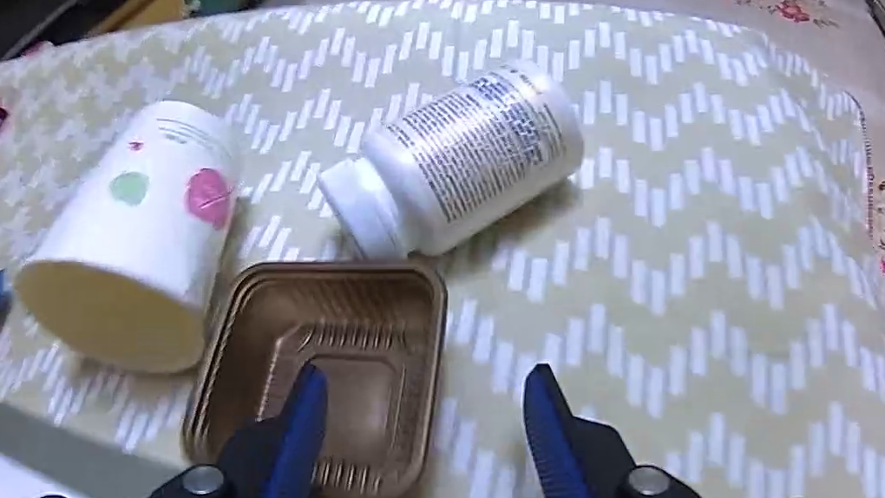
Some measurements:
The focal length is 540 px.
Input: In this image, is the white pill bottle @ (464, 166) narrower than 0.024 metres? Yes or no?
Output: no
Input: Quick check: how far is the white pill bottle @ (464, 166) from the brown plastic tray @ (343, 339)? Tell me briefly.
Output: Around 0.06 metres, point to point.
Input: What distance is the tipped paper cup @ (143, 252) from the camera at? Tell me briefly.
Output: I'd estimate 0.13 metres.
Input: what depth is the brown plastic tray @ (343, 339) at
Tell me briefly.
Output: Roughly 0.16 metres from the viewpoint.
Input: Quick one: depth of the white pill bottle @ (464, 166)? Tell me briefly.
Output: Around 0.16 metres.
